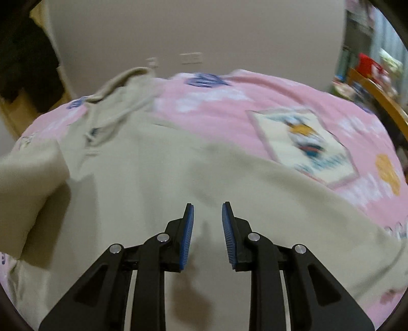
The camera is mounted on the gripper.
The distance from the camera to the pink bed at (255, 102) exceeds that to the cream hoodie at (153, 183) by 0.11 meters.
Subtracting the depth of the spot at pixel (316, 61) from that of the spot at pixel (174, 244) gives -0.73 meters.
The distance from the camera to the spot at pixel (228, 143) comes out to 0.23 meters.
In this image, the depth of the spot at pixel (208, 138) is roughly 0.23 meters.
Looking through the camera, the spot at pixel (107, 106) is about 0.33 meters away.
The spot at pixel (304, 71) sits 0.92 meters from the camera.
